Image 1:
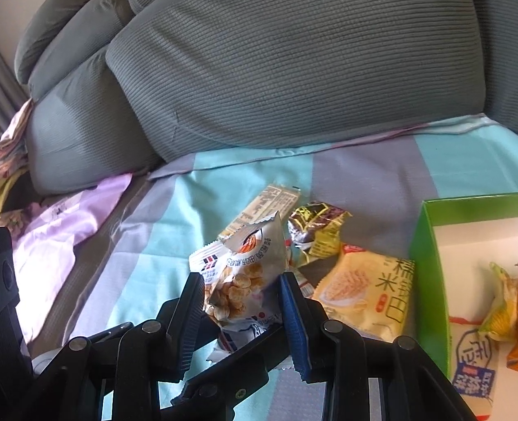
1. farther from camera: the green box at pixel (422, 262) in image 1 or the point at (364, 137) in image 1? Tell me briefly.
The point at (364, 137) in image 1 sits farther back.
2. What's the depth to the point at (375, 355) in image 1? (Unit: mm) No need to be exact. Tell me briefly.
It's 67 mm away.
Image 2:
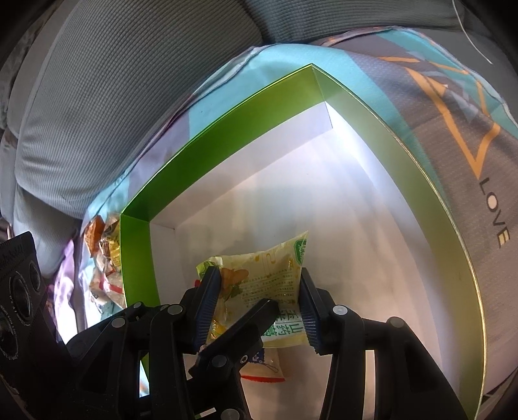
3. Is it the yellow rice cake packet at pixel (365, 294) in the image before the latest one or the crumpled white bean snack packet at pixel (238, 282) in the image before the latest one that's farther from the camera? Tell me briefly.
The yellow rice cake packet is the farther one.
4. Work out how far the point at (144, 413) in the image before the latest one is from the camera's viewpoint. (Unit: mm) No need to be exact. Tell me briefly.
I'd estimate 39 mm.
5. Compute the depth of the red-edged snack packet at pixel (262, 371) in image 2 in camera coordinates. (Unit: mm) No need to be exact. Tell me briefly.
Its depth is about 120 mm.
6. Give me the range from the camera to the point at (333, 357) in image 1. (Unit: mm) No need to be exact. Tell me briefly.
That's 67 mm.
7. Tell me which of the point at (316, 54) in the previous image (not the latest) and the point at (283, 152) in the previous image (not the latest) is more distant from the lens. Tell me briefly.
The point at (283, 152) in the previous image (not the latest) sits farther back.
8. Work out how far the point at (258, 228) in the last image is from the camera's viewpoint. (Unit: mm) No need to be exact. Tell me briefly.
Its depth is about 160 mm.
